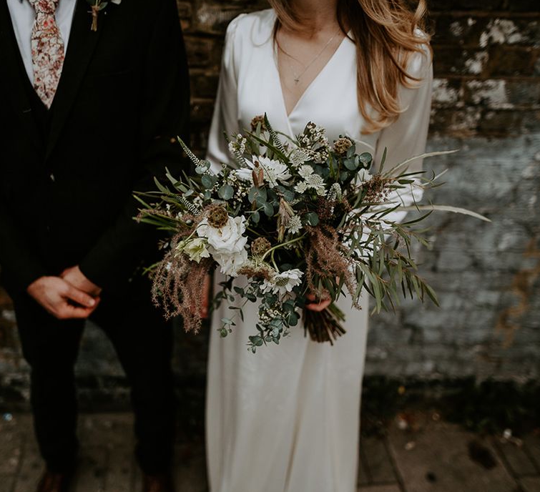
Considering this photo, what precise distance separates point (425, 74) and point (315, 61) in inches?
15.0

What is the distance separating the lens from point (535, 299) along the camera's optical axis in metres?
2.91

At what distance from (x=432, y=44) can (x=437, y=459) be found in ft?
6.83

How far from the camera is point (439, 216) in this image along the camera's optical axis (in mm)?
2674

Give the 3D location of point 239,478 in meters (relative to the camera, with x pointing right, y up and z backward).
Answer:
(-0.13, -1.03, -2.41)

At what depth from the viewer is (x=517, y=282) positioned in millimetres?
2852

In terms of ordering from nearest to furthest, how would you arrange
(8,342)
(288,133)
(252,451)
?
1. (288,133)
2. (252,451)
3. (8,342)

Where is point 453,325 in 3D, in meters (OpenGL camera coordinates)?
(1.00, -0.43, -2.96)

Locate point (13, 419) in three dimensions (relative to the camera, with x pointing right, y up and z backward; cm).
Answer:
(-143, -97, -303)

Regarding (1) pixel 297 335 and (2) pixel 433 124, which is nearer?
(1) pixel 297 335

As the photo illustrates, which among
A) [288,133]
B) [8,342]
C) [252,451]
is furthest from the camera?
[8,342]

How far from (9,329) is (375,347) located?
1966 mm

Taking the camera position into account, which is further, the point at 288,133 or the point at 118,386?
the point at 118,386

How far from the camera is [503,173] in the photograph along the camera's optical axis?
2586 mm

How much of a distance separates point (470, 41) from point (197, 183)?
1459mm

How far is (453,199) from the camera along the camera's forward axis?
2627 millimetres

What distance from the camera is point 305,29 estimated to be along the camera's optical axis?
6.28 feet

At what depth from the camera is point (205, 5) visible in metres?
2.26

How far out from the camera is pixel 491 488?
8.98 feet

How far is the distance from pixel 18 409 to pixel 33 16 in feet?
7.29

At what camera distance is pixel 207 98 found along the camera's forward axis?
7.93 ft

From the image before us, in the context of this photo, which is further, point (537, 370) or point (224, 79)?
point (537, 370)

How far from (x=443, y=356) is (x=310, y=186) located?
203 cm
